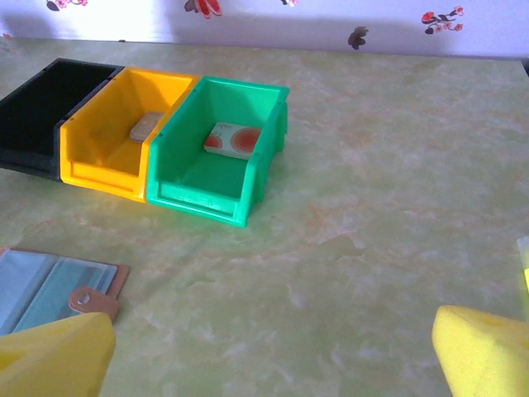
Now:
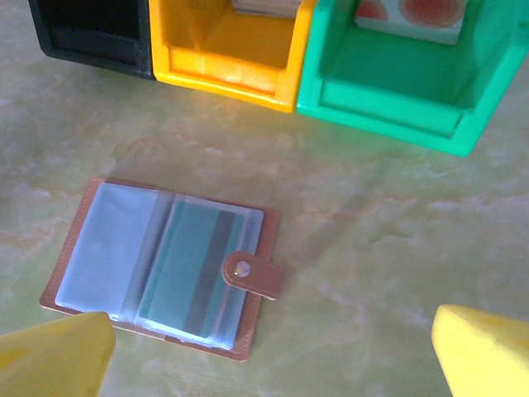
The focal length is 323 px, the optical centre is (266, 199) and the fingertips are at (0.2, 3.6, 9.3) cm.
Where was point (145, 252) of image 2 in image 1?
[26, 295]
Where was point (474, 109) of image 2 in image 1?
[240, 199]
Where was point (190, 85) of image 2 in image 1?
[83, 185]
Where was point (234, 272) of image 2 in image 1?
[77, 301]
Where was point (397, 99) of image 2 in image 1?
[201, 193]
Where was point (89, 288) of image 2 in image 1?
out of view
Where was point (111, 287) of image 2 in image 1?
out of view
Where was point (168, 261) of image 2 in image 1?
[40, 301]
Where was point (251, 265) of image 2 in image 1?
[91, 296]
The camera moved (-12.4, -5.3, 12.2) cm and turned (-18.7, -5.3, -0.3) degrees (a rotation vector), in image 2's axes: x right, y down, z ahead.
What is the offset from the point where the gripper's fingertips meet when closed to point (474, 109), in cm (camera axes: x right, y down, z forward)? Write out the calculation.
Match in image 1: (240, 199)
Lens distortion: small
Corrected for the turn = (240, 199) rotated by (18.7, 5.3, 0.3) degrees = (270, 90)
Shift in x = 270 - 474 = -204 px
Pixels from centre = 270 - 266 = 4 px
Depth = (focal length × move right - pixels from centre × move ahead) / shift = (323 × (-12.4) - 4 × 12.2) / (-204) = (-4005.2 - 48.8) / (-204) = -4054 / (-204) = 19.9 cm
Right of the camera = (x - centre x) × depth / focal length = (474 - 266) × 19.9 / 323 = 12.8 cm
Down from the camera = (y - centre y) × depth / focal length = (109 - 199) × 19.9 / 323 = -5.5 cm
From the fingertips = (right, down, depth) - fingertips = (12.8, -5.5, 19.9) - (0.2, 3.6, 9.3) = (12.6, -9.1, 10.6) cm
Is that point where the fingertips would close? no
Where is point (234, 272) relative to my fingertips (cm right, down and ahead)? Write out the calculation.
Match in image 1: (77, 301)
Lens distortion: small
Corrected for the turn = (77, 301) rotated by (18.7, 5.3, 0.3) degrees = (122, 189)
Shift in x = 122 - 234 = -112 px
Pixels from centre = 122 - 266 = -144 px
Depth = (focal length × move right - pixels from centre × move ahead) / shift = (323 × (-12.4) - (-144) × 12.2) / (-112) = (-4005.2 - (-1756.8)) / (-112) = -2248.4 / (-112) = 20.1 cm
Right of the camera = (x - centre x) × depth / focal length = (234 - 266) × 20.1 / 323 = -2.0 cm
Down from the camera = (y - centre y) × depth / focal length = (272 - 199) × 20.1 / 323 = 4.5 cm
From the fingertips = (right, down, depth) - fingertips = (-2.0, 4.5, 20.1) - (0.2, 3.6, 9.3) = (-2.2, 0.9, 10.8) cm
Is that point where the fingertips would close? no
